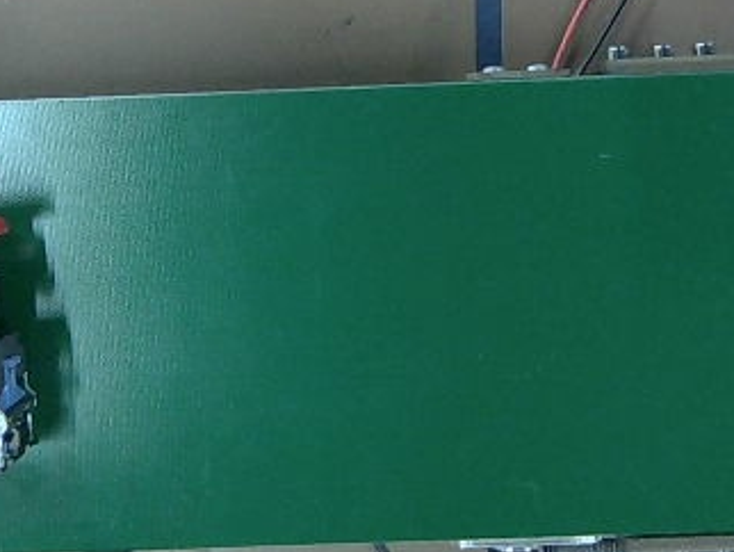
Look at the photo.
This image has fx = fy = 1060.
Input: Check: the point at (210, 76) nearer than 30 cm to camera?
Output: No.
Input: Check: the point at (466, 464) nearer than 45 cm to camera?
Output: Yes.
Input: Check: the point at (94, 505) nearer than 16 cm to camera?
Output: No.
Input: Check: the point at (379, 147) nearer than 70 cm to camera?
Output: Yes.
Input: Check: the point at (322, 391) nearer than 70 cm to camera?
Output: Yes.
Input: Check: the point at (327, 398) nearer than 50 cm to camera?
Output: Yes.
